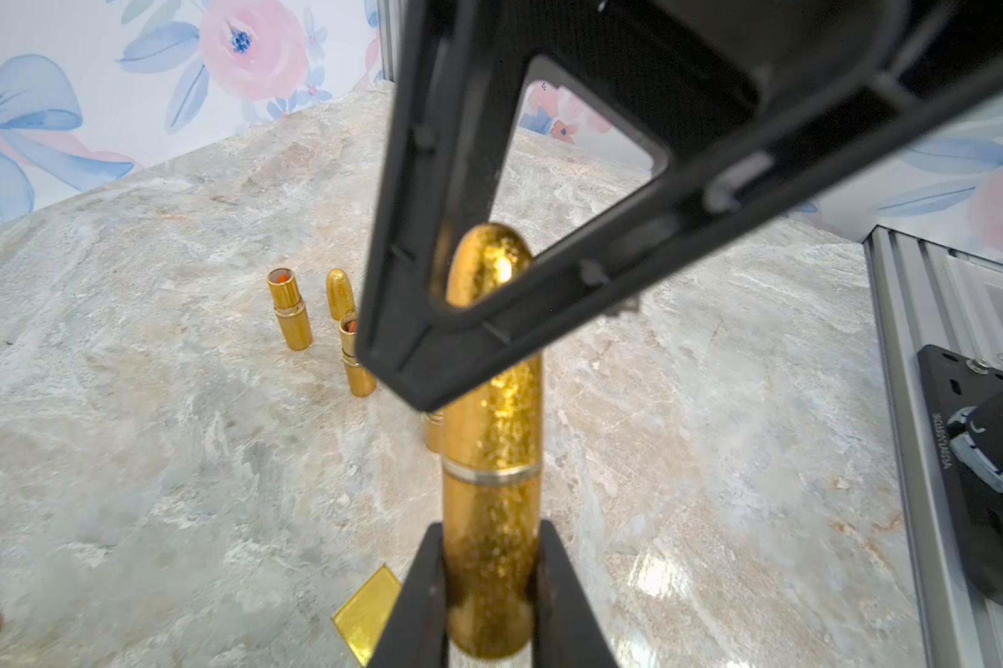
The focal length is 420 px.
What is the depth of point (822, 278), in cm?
42.4
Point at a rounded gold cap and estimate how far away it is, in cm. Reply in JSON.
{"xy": [338, 287], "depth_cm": 31.9}
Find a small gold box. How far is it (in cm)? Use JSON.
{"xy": [363, 614], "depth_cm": 14.3}
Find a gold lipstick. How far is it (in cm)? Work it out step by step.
Location: (284, 289)
Edge pixels: (280, 268), (300, 350)
Size in pixels = sqrt((300 - 280)^2 + (350 - 268)^2) = 84 px
True size: about 6.0 cm
Distance = focal length * true size / size in pixels = 420 * 6.0 / 84 = 30.0 cm
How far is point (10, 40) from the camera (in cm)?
35.7
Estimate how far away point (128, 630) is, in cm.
19.4
